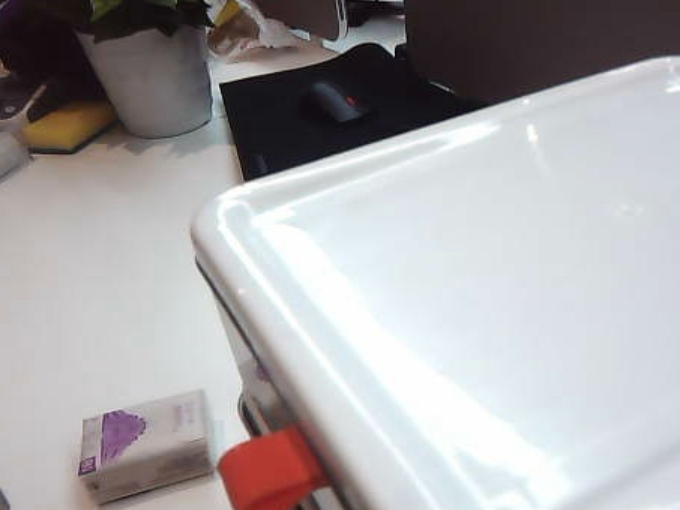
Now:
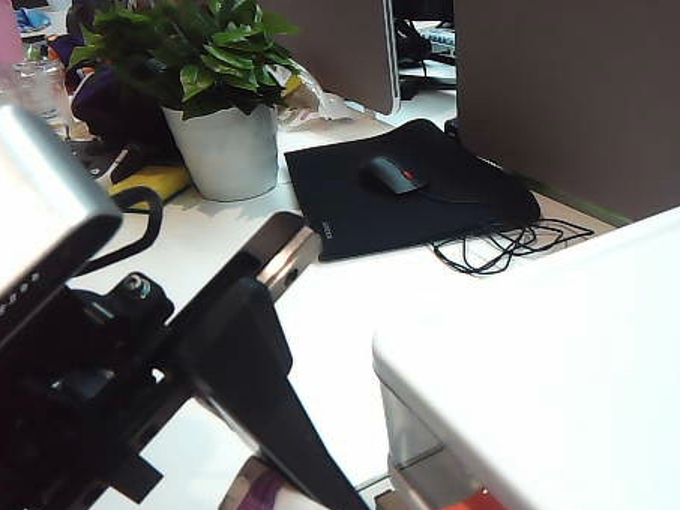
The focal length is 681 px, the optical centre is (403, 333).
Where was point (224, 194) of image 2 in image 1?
[151, 129]
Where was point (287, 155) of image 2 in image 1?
[222, 86]
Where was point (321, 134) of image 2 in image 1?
[263, 64]
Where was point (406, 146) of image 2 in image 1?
[350, 71]
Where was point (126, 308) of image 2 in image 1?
moved
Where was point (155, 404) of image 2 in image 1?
moved
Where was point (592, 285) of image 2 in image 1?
[501, 157]
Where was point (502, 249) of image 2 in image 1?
hidden
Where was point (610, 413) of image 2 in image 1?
[504, 316]
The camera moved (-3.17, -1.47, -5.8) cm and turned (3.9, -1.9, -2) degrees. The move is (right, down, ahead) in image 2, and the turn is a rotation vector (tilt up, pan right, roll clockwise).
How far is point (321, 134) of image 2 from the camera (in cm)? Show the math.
In image 1: (263, 64)
Lens distortion: small
Without the rotation = (263, 64) rotated by (-3.9, 1.9, 2) degrees = (298, 114)
Disparity in x = 298 - 321 = -23 px
Pixels from centre = 298 - 403 = -105 px
Depth = (focal length * move right - pixels from centre * move ahead) / disparity = (681 * (-3.17) - (-105) * (-5.8)) / (-23) = (-2158.77 - 609) / (-23) = -2767.77 / (-23) = 120.3 cm
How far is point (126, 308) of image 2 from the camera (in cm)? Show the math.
In image 1: it moved, so can't triangulate
Estimated depth ~ 16.7 cm
